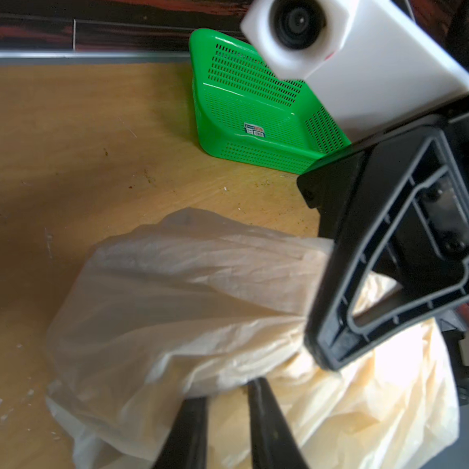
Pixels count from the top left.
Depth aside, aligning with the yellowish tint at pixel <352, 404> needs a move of 4.7 centimetres right and 1.1 centimetres down.
